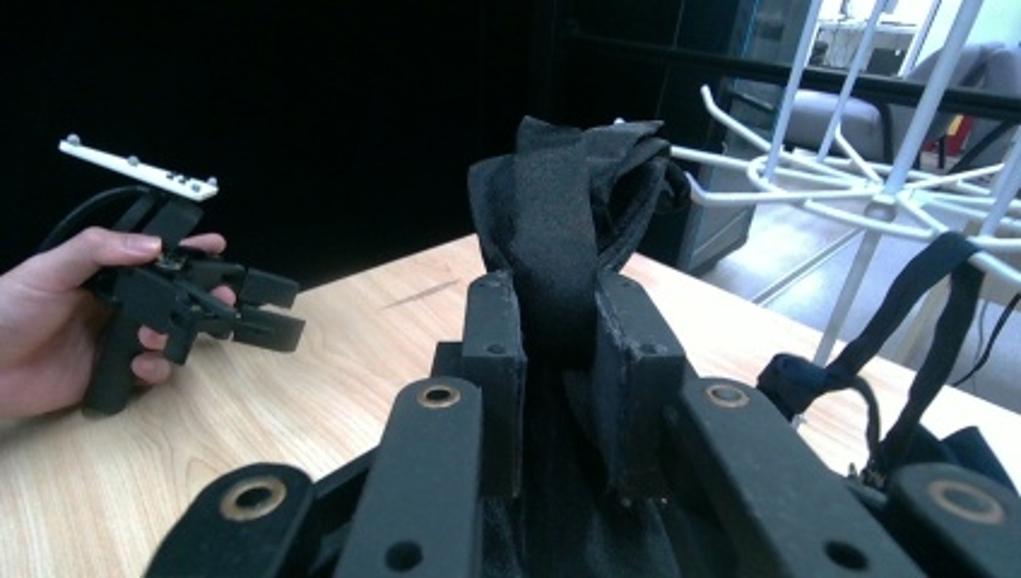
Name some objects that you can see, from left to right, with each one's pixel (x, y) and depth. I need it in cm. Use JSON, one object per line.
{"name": "gray office chair", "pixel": [877, 131], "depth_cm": 251.8}
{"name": "black strap", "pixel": [949, 254], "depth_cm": 14.5}
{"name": "black strap", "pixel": [952, 328], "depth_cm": 15.0}

